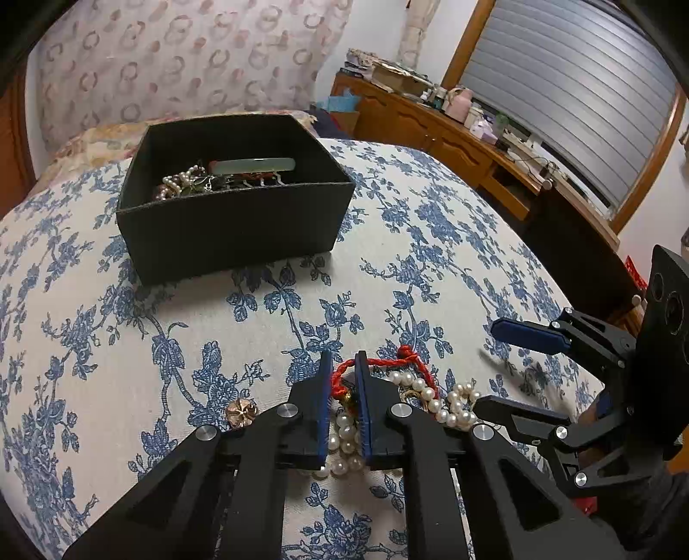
### What's the depth to point (502, 362)?
A: 3.5 inches
B: 1.8 inches
C: 13.1 inches
D: 6.8 inches
D

### Which of point (215, 180) and point (290, 143) is at the greater distance from the camera?
A: point (215, 180)
B: point (290, 143)
B

### How far does point (204, 387) lie from the point of view of this shot?
A: 1.9 inches
B: 4.2 inches
C: 6.4 inches
D: 2.8 inches
B

